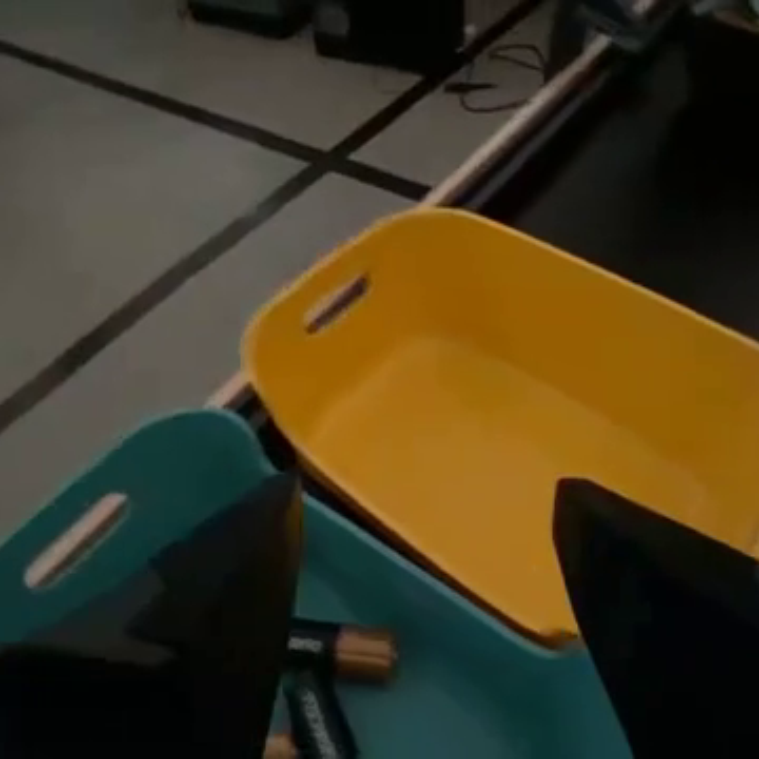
If this picture were projected onto a translucent screen, which side would the yellow bin near (530, 422) be on for someone watching from behind it: left or right?
Answer:
left
Should a rope on the yellow bin near (530, 422) be pulled rightwards to centre it in the frame?
Answer:
no
